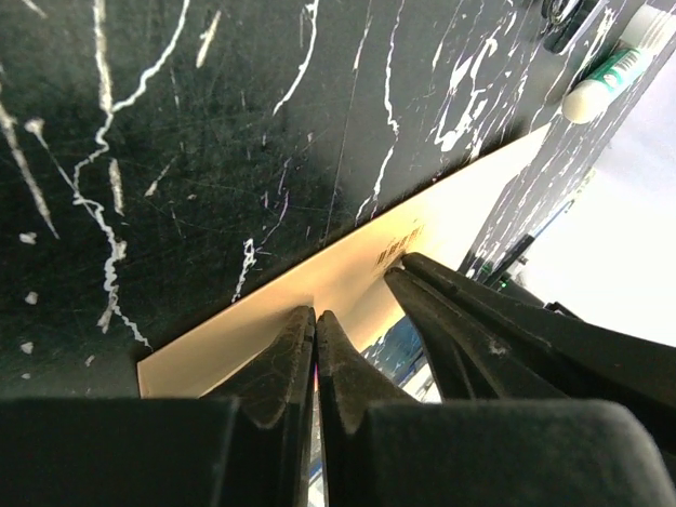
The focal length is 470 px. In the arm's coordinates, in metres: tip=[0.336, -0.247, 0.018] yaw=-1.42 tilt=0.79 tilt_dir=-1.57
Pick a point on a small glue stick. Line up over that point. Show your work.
Small glue stick: pixel (648, 31)
Spot straight below the gripper: (305, 306)
Offset right in the image ≈ 0.251 m
Offset up in the image ≈ -0.007 m (measured parallel to the ground, though from here the point appears above the landing spot)
Image right, in the arm's axes = (cos(yaw), sin(yaw)) = (cos(-1.42), sin(-1.42)) = (0.150, -0.989)
Image up, in the arm's axes = (-sin(yaw), cos(yaw)) = (0.989, 0.150)
Move = offset right × image right + offset up × image up = 0.251 × (0.150, -0.989) + (-0.007) × (0.989, 0.150) = (0.031, -0.249) m
Goal = tip + move = (0.336, -0.247) + (0.031, -0.249) = (0.367, -0.496) m
Length of the move = √(0.031² + (-0.249)²) = 0.251 m
Lined up to begin with (within 0.02 m)? 0.251 ≥ 0.02, so no
